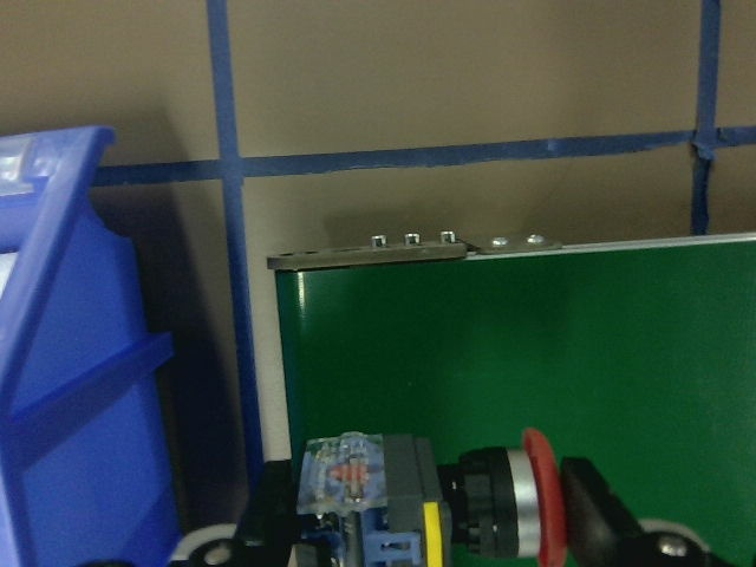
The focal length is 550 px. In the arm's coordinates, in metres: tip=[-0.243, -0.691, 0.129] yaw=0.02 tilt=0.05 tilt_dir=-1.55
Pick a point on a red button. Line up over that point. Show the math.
Red button: pixel (545, 499)
Spot straight below the gripper: (423, 481)
Error right in the image ≈ 0.030 m
Error up in the image ≈ 0.003 m
Image right, in the arm's axes = (cos(yaw), sin(yaw)) = (cos(0.02), sin(0.02)) = (1.000, 0.020)
Image up, in the arm's axes = (-sin(yaw), cos(yaw)) = (-0.020, 1.000)
Move = error right · image right + error up · image up = 0.030 · (1.000, 0.020) + 0.003 · (-0.020, 1.000) = (0.030, 0.004) m
Target = tip + move = (-0.243, -0.691) + (0.030, 0.004) = (-0.213, -0.687) m
Distance to move = √(0.030² + 0.004²) = 0.030 m
Lined up already (within 0.02 m)? 0.030 ≥ 0.02, so no
